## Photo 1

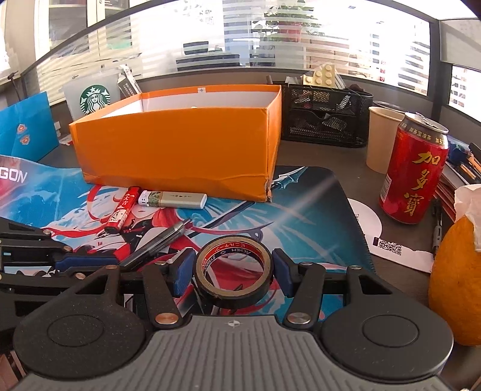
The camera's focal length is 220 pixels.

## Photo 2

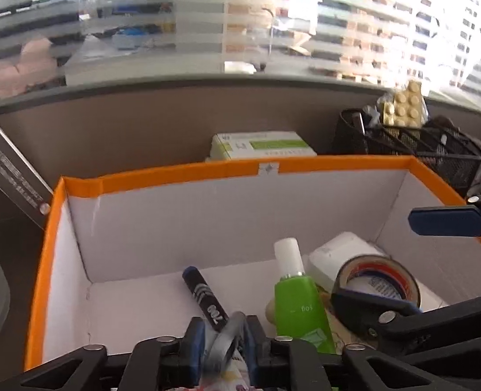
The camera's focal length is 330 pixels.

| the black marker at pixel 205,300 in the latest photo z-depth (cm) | 23.3 |
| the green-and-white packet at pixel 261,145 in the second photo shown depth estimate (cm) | 32.7 |
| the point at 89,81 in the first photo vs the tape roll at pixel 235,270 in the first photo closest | tape roll at pixel 235,270 in the first photo |
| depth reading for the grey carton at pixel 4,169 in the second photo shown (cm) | 19.0 |
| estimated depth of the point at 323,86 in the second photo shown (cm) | 34.2 |
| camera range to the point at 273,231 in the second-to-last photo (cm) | 20.8 |
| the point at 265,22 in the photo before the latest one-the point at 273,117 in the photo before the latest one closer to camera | point at 273,117 in the photo before the latest one |
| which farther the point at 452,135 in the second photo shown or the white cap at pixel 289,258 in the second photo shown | point at 452,135 in the second photo shown |
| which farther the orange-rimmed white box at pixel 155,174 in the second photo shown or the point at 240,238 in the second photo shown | point at 240,238 in the second photo shown |
